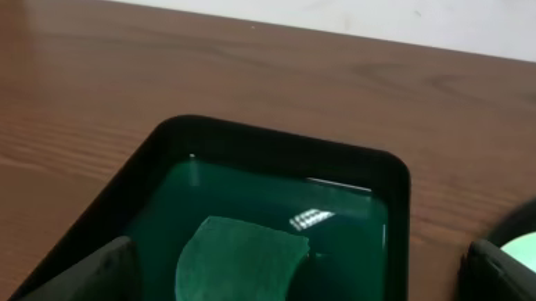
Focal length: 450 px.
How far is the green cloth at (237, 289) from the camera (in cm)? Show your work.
Real size: about 6.1 cm
Endpoints: (174, 281), (285, 296)
Size in the image = sqrt((285 - 174)^2 + (296 - 281)^2) = 112 px
Depth = focal length * real size / size in the image = 450 * 6.1 / 112 = 24.5 cm
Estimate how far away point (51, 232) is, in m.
0.30
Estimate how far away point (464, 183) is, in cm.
37.2
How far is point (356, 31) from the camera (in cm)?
61.2
